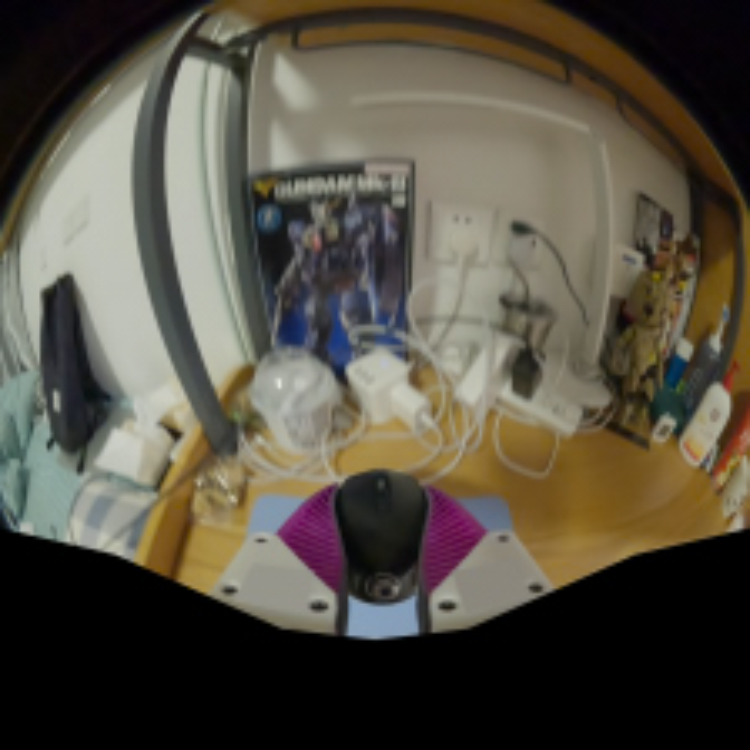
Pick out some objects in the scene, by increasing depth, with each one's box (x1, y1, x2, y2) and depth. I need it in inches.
blue mouse pad: [248, 496, 512, 640], 10.5 in
clear plastic container: [251, 348, 342, 455], 11.7 in
Gundam model box: [248, 161, 415, 378], 12.2 in
black plug: [512, 345, 542, 398], 12.3 in
white power adapter: [455, 335, 522, 412], 12.5 in
white power strip: [499, 375, 583, 439], 13.0 in
white power adapter: [392, 382, 432, 435], 13.2 in
white power adapter: [345, 348, 408, 425], 14.0 in
white wall socket: [429, 201, 496, 265], 14.0 in
white wall socket: [496, 221, 542, 271], 14.2 in
white charging cable: [405, 251, 472, 352], 18.6 in

